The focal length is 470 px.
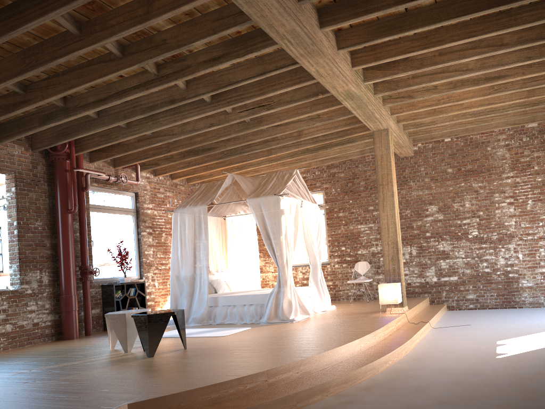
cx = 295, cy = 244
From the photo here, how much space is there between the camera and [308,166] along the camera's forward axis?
1135 cm

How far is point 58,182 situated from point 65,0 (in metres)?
4.29

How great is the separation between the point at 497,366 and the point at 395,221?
3.49 metres

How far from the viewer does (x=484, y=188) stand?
9.82 meters

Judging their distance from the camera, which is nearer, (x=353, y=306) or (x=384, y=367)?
(x=384, y=367)

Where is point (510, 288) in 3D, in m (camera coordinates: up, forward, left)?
(-0.90, 9.60, -4.40)

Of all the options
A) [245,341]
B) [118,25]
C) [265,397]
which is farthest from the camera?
[245,341]

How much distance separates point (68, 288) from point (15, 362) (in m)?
2.06

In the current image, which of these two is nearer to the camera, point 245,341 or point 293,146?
point 245,341

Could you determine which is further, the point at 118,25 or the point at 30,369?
the point at 30,369

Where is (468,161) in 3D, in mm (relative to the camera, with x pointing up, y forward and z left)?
(1780, 9952, -3654)

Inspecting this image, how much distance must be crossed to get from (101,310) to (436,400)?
666 cm

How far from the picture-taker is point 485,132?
983 cm

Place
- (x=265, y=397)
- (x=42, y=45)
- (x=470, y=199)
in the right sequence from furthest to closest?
(x=470, y=199), (x=42, y=45), (x=265, y=397)

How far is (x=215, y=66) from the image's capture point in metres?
5.51

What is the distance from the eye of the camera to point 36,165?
7638 millimetres

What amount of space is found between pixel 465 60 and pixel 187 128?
4373mm

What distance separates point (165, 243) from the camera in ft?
34.1

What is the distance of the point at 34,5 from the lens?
4191mm

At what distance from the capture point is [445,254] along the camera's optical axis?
10.1 metres

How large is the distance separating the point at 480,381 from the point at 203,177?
27.3 feet

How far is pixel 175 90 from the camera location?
6457mm

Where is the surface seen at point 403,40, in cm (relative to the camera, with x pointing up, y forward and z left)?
(253, 580, -132)
